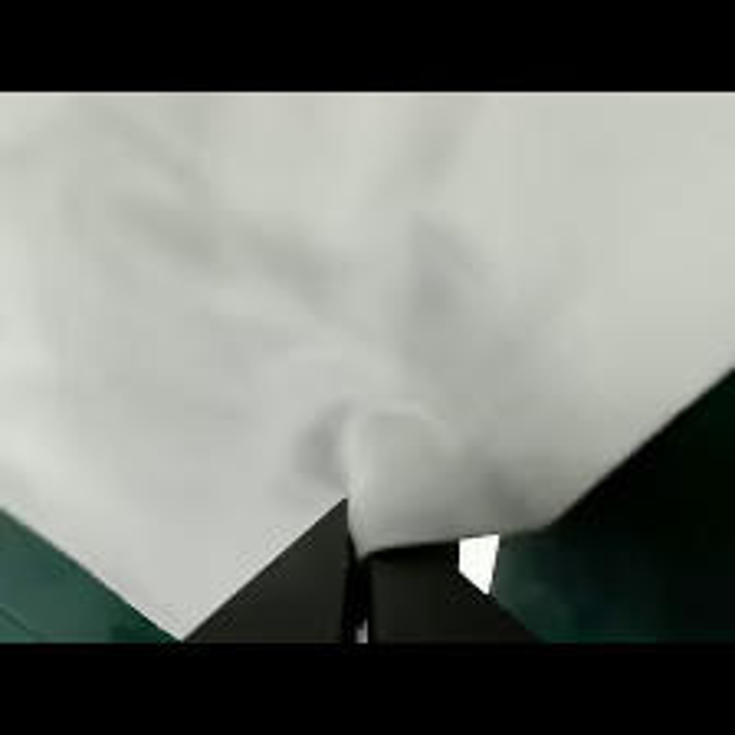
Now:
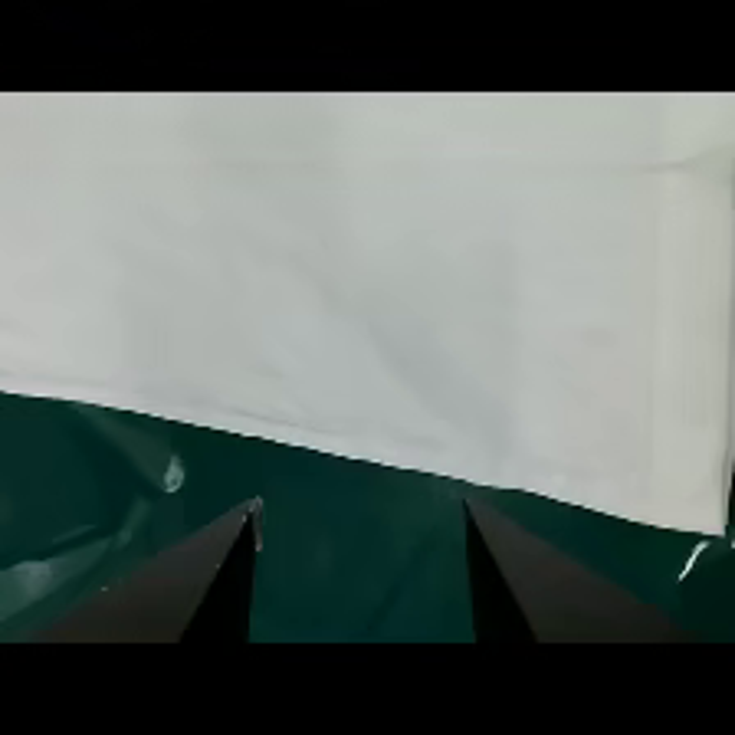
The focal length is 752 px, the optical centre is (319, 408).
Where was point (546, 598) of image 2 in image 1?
on the gripper
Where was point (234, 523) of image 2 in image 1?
on the gripper
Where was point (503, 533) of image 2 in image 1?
on the gripper
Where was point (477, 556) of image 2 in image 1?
on the gripper
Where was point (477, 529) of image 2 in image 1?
on the gripper
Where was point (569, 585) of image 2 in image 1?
on the gripper
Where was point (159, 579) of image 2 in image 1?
on the gripper
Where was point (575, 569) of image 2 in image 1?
on the gripper
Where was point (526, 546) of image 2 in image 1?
on the gripper
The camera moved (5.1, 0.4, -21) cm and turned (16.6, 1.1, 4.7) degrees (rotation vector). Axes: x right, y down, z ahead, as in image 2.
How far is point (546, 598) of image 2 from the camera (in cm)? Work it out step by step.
Match in image 1: it moves with the camera, so can't triangulate
Estimated depth ≈ 11.6 cm
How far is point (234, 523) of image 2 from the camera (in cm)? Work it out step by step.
Match in image 1: it moves with the camera, so can't triangulate
Estimated depth ≈ 15.1 cm
